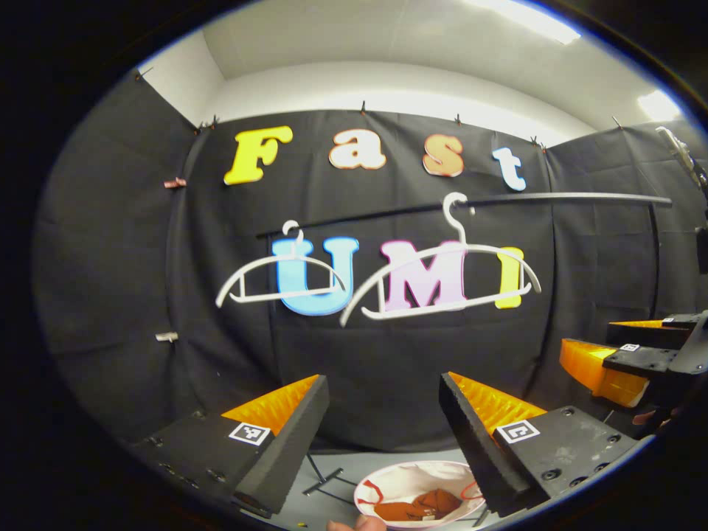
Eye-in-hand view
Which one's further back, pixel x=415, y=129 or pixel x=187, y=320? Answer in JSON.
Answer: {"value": "pixel x=415, y=129"}
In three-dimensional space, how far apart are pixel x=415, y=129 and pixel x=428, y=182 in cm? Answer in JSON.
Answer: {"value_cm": 34.8}
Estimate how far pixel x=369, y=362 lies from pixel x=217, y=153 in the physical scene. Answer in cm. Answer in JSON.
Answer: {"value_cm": 123.9}
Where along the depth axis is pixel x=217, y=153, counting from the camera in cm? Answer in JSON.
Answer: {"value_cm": 86.0}
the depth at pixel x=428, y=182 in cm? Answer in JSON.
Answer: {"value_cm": 91.7}
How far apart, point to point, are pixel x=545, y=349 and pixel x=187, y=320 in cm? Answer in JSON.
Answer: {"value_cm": 175.5}
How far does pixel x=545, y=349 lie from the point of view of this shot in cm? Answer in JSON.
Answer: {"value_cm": 87.4}
